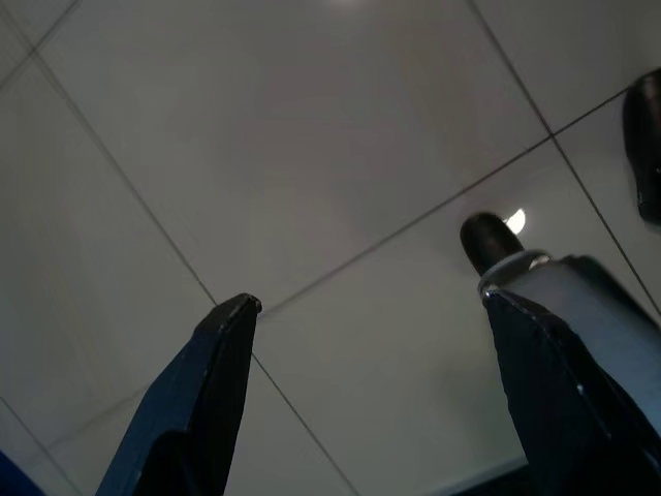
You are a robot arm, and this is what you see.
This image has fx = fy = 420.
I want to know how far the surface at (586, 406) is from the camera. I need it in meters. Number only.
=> 0.069
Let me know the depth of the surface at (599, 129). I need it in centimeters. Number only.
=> 54.3
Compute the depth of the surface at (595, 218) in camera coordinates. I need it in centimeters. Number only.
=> 56.5
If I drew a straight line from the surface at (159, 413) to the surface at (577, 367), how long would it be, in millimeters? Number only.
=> 72
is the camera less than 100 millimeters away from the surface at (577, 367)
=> yes
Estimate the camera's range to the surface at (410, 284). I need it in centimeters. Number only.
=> 64.0
